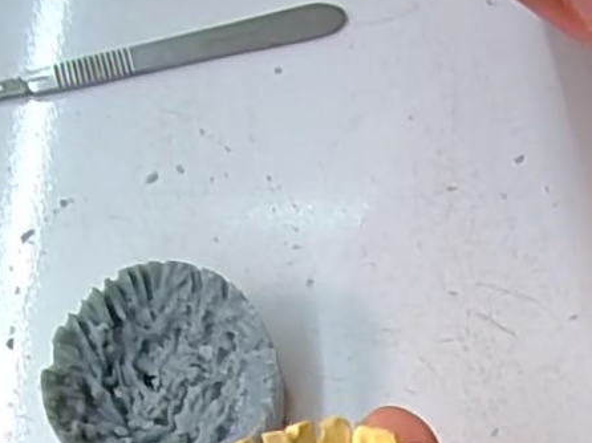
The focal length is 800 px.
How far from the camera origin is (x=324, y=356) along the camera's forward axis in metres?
0.201

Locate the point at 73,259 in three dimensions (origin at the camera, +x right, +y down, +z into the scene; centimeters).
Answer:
(-6.0, 1.0, 21.4)

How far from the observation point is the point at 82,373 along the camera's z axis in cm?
17.8

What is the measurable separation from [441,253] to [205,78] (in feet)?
0.294

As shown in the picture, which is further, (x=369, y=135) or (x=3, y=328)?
(x=369, y=135)

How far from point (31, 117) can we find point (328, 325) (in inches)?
4.30

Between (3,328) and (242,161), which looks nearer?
(3,328)

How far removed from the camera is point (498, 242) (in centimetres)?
21.9

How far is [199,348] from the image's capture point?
19.0 centimetres

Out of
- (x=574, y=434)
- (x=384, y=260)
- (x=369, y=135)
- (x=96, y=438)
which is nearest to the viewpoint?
(x=96, y=438)

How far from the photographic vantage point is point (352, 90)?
0.801ft

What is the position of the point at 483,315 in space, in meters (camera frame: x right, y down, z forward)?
(0.049, 0.024, 0.207)

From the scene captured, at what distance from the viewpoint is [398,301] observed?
209 millimetres

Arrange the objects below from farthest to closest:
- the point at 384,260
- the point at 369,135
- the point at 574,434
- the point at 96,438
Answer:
the point at 369,135, the point at 384,260, the point at 574,434, the point at 96,438

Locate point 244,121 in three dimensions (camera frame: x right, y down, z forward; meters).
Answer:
(-0.015, -0.030, 0.236)

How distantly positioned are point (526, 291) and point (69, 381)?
11.8cm

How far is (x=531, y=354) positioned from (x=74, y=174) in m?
0.133

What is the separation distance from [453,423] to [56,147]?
0.134m

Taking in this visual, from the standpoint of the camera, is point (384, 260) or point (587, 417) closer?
point (587, 417)

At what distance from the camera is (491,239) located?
21.9 centimetres

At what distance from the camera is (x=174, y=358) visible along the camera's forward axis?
0.617ft

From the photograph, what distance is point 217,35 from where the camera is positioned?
0.822 feet

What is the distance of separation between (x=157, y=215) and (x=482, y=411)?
0.101 metres
